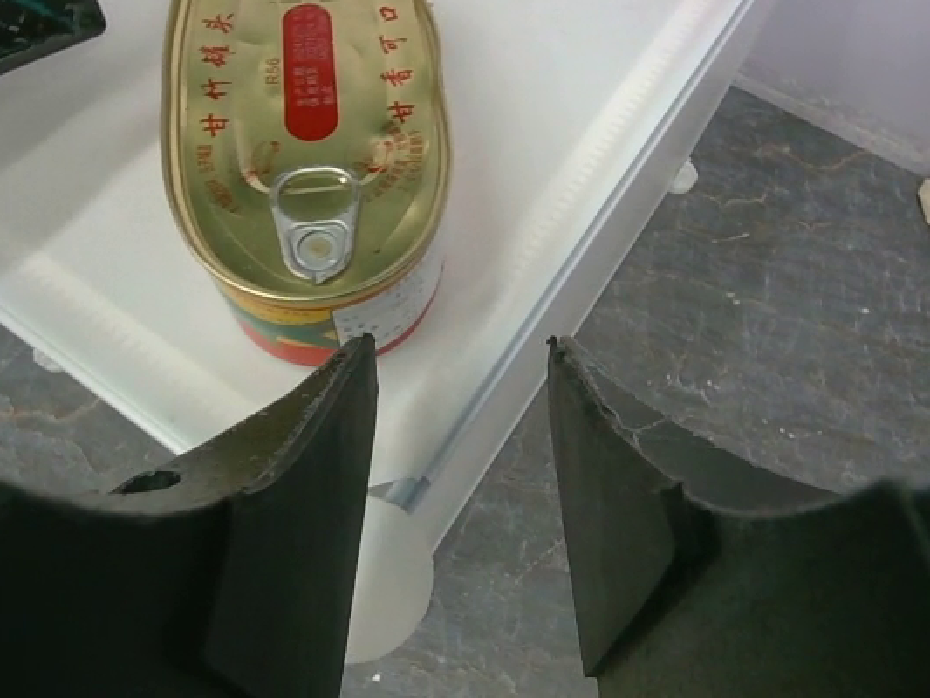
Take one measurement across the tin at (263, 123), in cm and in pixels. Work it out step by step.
Physical size ≈ 6.0 cm
Edge pixels: (164, 123), (445, 123)
Size in pixels = 445 - 164 = 281 px
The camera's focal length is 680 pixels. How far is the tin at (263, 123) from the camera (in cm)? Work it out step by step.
Distance = focal length × physical size / size in pixels = 680 × 6.0 / 281 = 14.5 cm
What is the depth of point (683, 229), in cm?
57.0
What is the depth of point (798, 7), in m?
0.563
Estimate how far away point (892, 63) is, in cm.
55.6
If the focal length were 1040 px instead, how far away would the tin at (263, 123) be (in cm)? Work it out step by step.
Distance = focal length × physical size / size in pixels = 1040 × 6.0 / 281 = 22.2 cm
